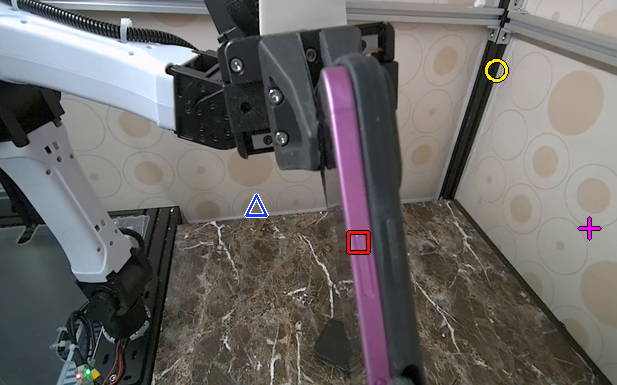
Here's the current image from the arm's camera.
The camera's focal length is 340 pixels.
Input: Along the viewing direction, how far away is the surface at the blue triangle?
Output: 860 millimeters
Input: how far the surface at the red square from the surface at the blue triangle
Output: 780 millimeters
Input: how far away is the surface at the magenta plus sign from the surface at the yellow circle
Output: 380 millimeters
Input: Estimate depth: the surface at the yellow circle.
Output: 767 millimeters
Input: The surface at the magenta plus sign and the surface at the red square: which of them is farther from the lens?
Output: the surface at the magenta plus sign
